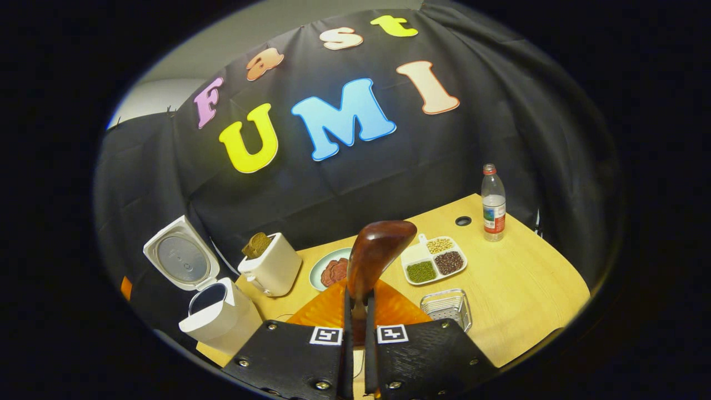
- how far away is the surface at (459, 259) from the camera in this shot
- Approximately 37.4 cm.
- how far away is the plate near (317, 275) from the camera in this shot
- Approximately 52.4 cm.
- how far away is the wooden spoon near (377, 253) from the camera in this shot
- Approximately 8.8 cm.
